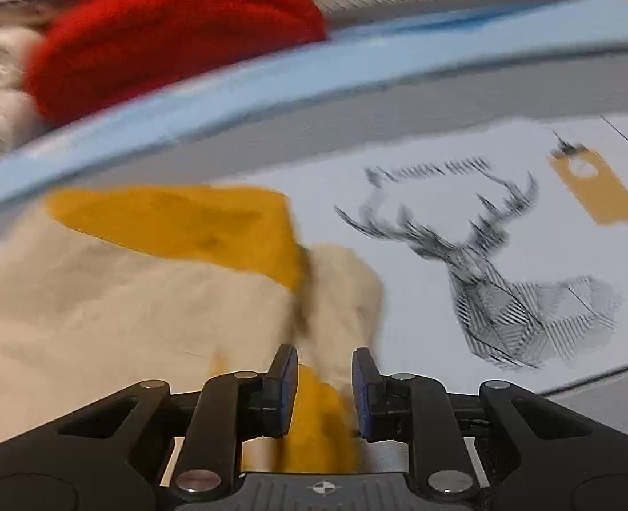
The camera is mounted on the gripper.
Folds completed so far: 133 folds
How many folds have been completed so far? 133 folds
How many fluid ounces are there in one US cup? There are 8 US fluid ounces in one US cup.
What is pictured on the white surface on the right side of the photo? It is a line-art drawing of a deer with antlers.
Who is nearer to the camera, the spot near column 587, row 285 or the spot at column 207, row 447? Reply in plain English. The spot at column 207, row 447 is closest.
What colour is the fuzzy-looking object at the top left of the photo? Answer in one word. Red
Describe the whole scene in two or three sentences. A black two-fingered gripper is held over a crumpled beige and mustard-yellow cloth. To the right is a white surface printed with a line-art deer and a yellow tag shape. A light blue strip and a red, soft-looking object are blurred in the background.
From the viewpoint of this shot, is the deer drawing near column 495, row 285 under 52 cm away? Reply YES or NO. YES.
